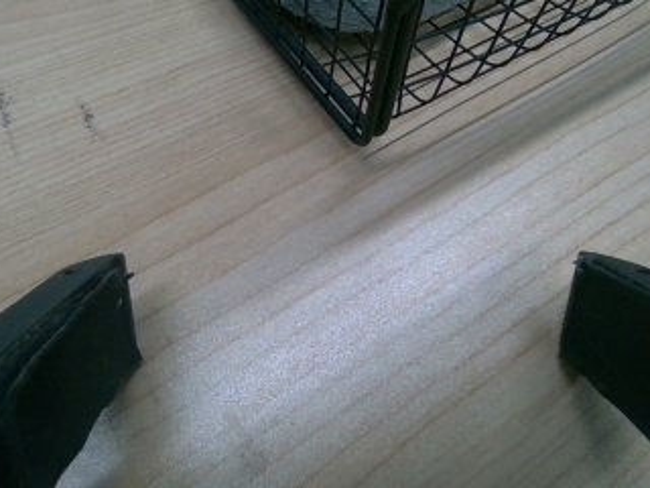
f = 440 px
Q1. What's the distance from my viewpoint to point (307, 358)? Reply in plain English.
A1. About 96 mm.

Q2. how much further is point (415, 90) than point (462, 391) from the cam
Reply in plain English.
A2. Estimated 39 mm.

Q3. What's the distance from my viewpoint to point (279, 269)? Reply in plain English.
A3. Its depth is about 105 mm.

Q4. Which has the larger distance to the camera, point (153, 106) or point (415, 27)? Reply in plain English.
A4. That would be point (153, 106).

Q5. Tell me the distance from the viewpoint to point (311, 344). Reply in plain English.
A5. 98 mm, roughly.

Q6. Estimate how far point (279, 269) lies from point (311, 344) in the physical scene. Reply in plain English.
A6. Straight line: 20 mm.

